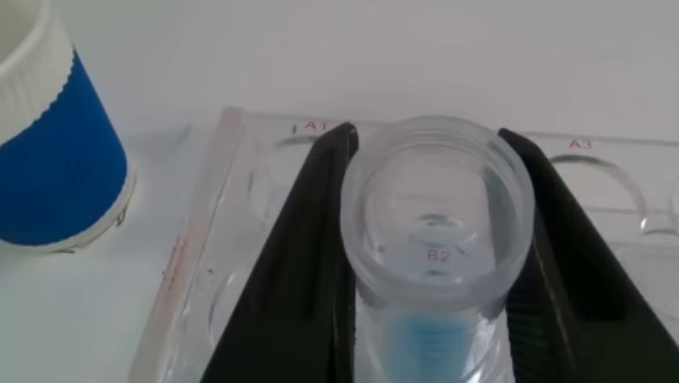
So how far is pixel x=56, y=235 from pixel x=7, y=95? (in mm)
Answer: 74 mm.
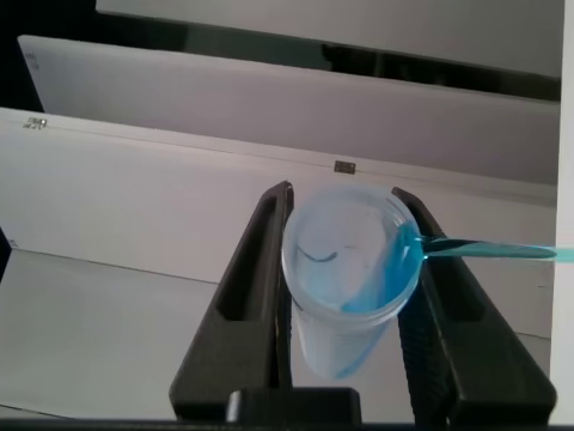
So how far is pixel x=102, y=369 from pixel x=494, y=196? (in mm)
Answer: 1114 mm.
